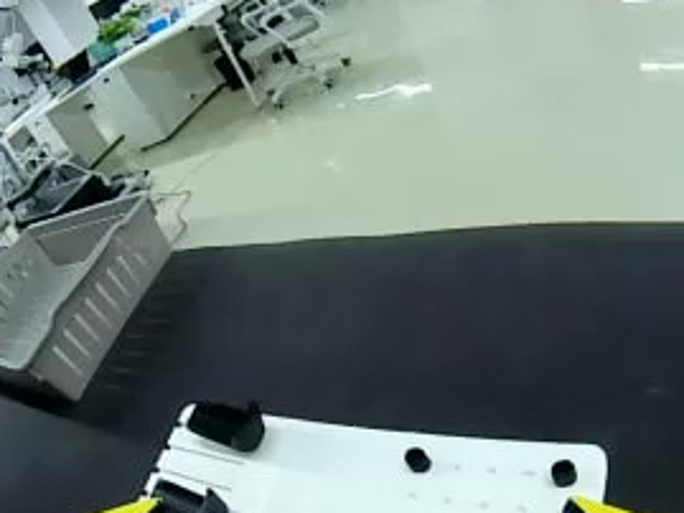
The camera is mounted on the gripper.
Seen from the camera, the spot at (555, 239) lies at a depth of thirty-seven centimetres.
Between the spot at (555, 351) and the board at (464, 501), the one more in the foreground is the board at (464, 501).
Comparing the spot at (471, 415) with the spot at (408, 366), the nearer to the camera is the spot at (471, 415).
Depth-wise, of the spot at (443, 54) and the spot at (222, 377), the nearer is the spot at (222, 377).
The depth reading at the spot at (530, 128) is one hundred ninety-seven centimetres.
